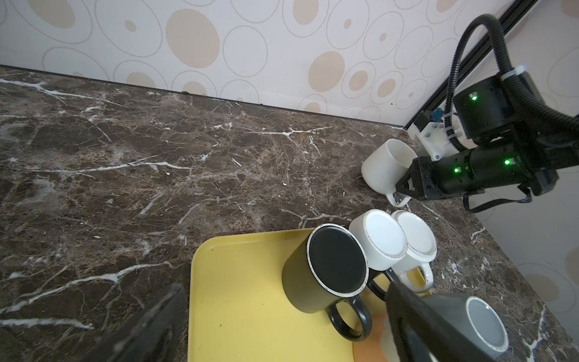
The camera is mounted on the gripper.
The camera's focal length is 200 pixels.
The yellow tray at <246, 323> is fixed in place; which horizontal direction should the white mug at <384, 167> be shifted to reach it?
Left.
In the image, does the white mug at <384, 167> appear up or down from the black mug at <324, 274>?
Up.
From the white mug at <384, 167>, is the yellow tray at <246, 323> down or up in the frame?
Down.
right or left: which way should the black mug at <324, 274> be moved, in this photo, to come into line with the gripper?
Left.
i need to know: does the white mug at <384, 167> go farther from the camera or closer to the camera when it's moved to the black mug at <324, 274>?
Closer.
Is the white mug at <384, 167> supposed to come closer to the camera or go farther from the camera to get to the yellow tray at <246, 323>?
Closer.
